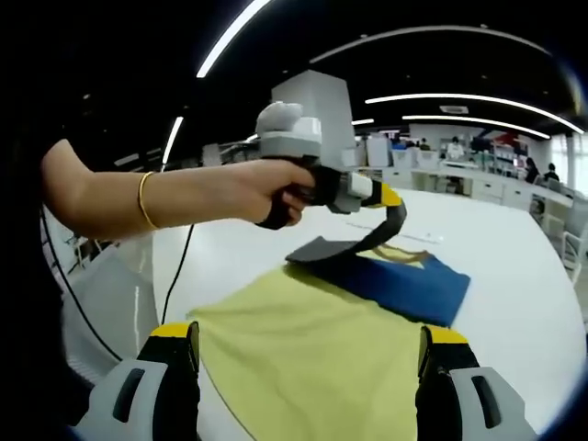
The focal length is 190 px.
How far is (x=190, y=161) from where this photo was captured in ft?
13.913

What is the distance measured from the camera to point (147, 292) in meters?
0.367

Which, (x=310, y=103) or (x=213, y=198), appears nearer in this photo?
(x=213, y=198)

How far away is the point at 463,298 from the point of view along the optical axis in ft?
0.722

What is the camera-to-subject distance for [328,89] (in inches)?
106.93

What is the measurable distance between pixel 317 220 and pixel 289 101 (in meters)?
3.233

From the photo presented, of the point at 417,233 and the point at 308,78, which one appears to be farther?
the point at 308,78

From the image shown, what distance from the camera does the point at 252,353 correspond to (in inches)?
8.44

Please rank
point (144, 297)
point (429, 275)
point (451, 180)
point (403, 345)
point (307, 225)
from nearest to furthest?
point (403, 345) → point (429, 275) → point (144, 297) → point (307, 225) → point (451, 180)

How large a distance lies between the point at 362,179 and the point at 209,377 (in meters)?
0.298

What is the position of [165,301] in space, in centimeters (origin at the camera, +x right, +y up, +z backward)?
(-30.5, -14.7, -33.3)

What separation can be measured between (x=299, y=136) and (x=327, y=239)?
36.3 centimetres

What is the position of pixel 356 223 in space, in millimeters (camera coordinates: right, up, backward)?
(163, 36, -587)

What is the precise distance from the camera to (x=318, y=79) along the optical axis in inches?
99.96

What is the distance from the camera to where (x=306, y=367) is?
0.616ft

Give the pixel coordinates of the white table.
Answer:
(514,248)

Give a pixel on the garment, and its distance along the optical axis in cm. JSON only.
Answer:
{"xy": [322, 349], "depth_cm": 20.7}

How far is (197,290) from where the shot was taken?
36.3cm

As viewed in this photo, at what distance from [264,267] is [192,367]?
0.352 metres
